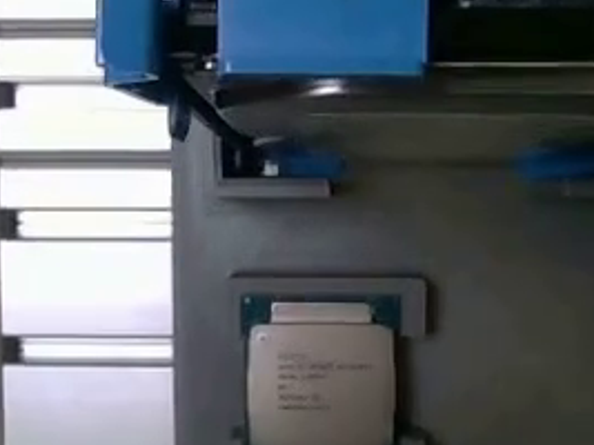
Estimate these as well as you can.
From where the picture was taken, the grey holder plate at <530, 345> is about 10.1 in away.
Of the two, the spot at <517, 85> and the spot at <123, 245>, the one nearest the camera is the spot at <517, 85>.
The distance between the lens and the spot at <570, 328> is 10.1 in.
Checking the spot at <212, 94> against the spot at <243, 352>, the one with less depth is the spot at <212, 94>.
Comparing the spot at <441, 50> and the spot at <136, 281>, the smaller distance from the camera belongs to the spot at <441, 50>.
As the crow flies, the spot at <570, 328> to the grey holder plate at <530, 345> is 0.5 in.
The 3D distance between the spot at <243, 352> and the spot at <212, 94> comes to 5.2 in.
